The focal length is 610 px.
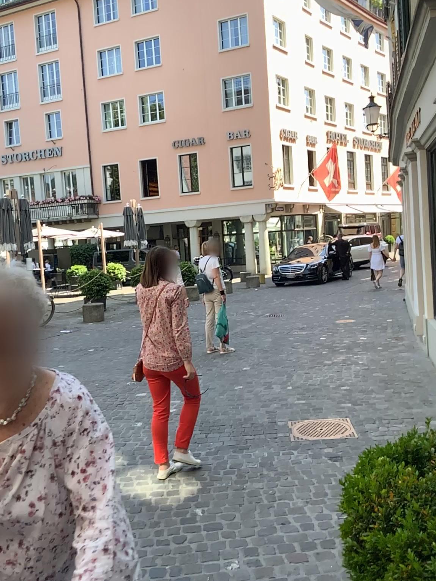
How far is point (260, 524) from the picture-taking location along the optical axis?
11.2ft

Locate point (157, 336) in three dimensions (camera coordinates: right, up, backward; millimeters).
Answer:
(-414, -314, -4164)

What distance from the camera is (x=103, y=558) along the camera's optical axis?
50.5 inches

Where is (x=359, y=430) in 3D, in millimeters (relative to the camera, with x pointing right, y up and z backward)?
(1089, -1075, -4738)

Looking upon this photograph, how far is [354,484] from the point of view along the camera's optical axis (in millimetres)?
1392

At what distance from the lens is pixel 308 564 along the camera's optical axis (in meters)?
2.95

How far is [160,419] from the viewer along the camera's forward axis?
4.29 metres

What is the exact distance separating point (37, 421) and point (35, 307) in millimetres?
248

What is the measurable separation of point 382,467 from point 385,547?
23 centimetres

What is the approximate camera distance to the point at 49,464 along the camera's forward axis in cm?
131

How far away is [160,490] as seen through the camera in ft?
13.3

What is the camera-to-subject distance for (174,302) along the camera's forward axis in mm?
4161

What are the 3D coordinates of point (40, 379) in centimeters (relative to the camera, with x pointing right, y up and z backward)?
(-40, -20, -137)

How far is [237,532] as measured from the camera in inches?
131
